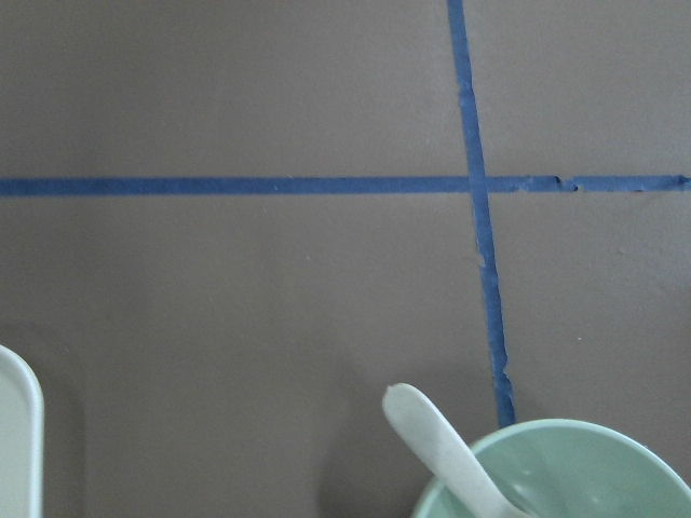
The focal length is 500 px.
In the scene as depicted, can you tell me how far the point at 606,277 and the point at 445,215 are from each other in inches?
3.82

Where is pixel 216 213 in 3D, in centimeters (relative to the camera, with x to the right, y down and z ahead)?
(-6.9, -2.6, 26.9)

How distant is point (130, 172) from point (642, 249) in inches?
11.40

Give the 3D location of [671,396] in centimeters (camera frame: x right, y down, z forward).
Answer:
(17.6, 7.3, 27.0)

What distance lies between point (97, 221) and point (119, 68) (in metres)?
0.09

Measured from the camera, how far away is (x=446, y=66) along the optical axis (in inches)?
11.86

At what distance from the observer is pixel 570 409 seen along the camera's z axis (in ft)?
0.87

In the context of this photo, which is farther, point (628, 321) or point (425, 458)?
point (628, 321)

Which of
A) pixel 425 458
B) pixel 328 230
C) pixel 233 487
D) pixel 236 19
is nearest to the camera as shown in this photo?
pixel 425 458

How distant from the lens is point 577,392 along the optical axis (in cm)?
26.6

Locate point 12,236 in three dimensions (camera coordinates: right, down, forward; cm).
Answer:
(-17.1, -1.3, 25.7)

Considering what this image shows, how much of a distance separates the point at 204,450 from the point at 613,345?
22.1 centimetres

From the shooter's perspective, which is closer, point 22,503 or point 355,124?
point 22,503

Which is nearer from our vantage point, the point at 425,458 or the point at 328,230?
the point at 425,458

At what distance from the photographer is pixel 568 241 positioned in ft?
0.93

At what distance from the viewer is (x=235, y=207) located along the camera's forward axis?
0.889ft

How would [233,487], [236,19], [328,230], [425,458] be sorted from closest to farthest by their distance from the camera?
1. [425,458]
2. [233,487]
3. [328,230]
4. [236,19]

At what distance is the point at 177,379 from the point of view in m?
0.25

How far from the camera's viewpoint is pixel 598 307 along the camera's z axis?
277 millimetres

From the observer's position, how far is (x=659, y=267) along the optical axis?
0.29m

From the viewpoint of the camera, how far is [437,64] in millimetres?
301

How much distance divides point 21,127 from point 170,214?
0.309ft

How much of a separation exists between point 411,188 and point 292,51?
0.11 metres
